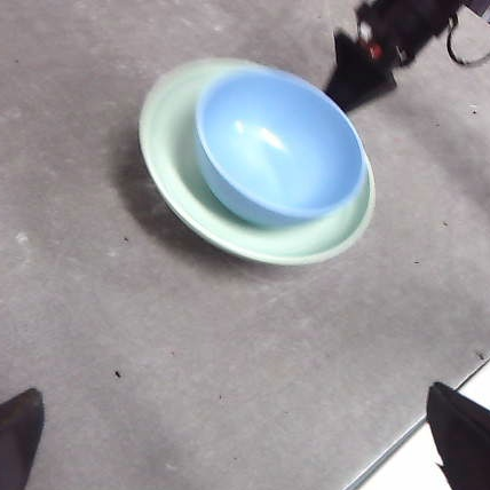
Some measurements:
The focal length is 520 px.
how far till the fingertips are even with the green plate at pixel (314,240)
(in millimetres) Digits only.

315

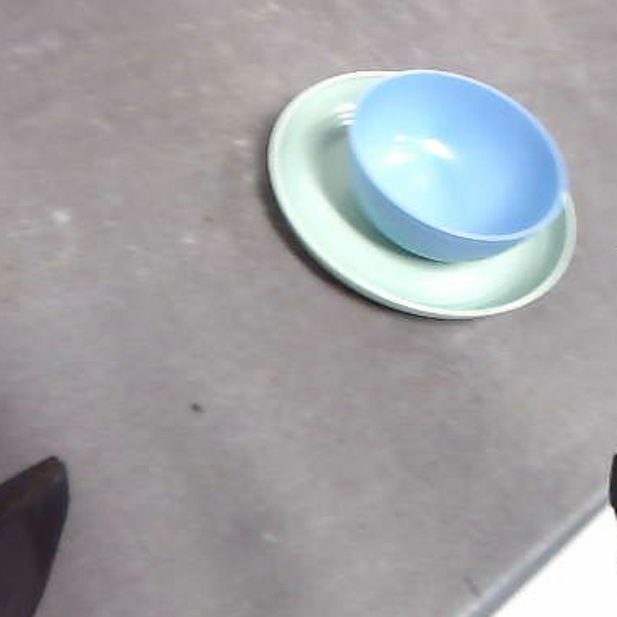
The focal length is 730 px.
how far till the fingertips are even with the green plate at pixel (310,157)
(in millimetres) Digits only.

371

